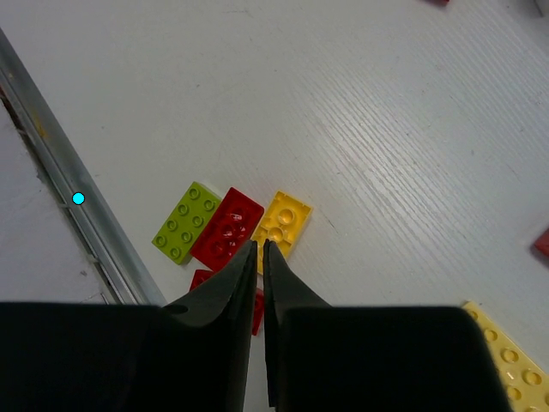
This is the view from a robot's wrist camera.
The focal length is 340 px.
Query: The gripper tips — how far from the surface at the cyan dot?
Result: about 255 mm
